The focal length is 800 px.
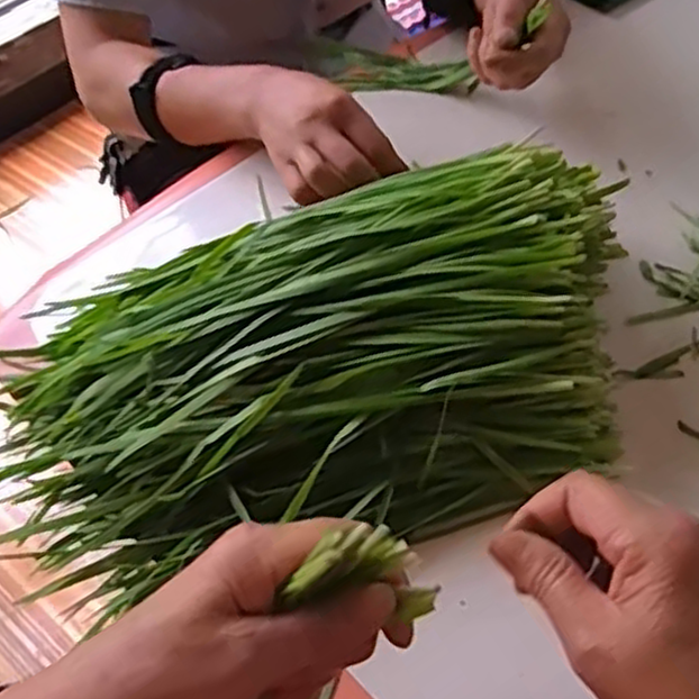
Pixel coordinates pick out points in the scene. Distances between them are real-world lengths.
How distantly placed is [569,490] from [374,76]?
1.615 ft

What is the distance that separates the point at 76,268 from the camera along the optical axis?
0.602 meters

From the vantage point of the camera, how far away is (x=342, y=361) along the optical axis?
42.2cm

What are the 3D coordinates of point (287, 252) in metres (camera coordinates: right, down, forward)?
(-0.033, -0.053, 0.453)

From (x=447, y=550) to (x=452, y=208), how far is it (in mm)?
181

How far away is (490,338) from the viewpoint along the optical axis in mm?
408

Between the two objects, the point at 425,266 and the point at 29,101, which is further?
the point at 29,101

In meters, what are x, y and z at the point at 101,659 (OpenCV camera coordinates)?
(-0.084, 0.106, 0.276)

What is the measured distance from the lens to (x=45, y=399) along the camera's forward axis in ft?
1.635

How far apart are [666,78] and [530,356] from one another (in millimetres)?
375

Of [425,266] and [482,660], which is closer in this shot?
[482,660]

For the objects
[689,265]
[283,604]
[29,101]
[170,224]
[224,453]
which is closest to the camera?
[283,604]

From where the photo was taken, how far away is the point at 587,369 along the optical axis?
406 millimetres

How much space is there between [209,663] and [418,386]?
18.8 centimetres

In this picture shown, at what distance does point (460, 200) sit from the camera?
0.431 meters

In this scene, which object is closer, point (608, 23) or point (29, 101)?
point (608, 23)

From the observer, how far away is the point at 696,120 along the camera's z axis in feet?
2.019

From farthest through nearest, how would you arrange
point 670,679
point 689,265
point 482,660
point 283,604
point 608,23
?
1. point 608,23
2. point 689,265
3. point 482,660
4. point 283,604
5. point 670,679

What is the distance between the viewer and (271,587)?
0.282 meters

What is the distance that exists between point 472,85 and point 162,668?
0.536 metres

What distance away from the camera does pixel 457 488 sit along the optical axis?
41.8 centimetres

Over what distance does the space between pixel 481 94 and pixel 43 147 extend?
1616mm

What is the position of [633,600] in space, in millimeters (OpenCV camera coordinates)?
(99, 88, 268)
